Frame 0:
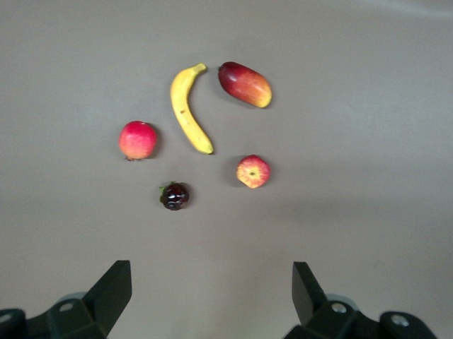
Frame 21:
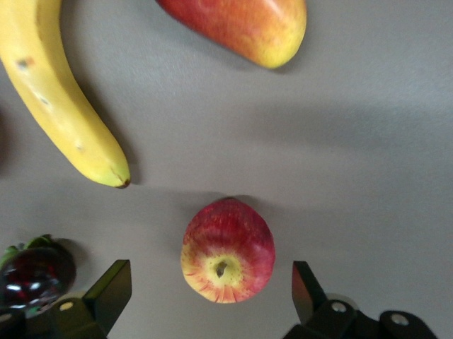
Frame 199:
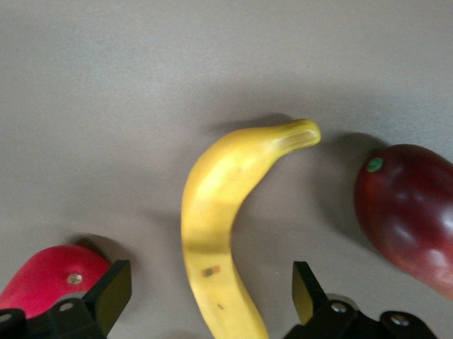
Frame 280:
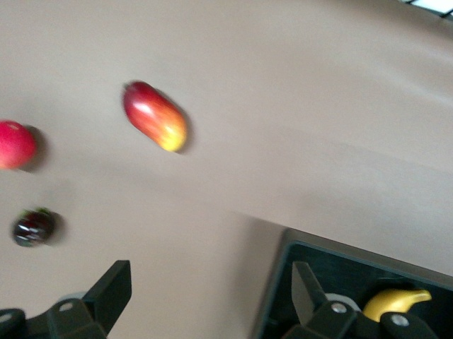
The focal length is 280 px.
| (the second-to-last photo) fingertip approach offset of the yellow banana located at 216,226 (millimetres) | 6 |
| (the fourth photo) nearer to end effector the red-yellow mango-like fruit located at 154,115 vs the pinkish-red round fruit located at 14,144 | red-yellow mango-like fruit |
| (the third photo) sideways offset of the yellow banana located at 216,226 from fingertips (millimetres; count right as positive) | 3 |
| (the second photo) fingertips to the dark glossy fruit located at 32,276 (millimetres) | 166 |
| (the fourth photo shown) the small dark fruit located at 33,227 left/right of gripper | left |
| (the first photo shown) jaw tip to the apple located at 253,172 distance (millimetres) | 402 |
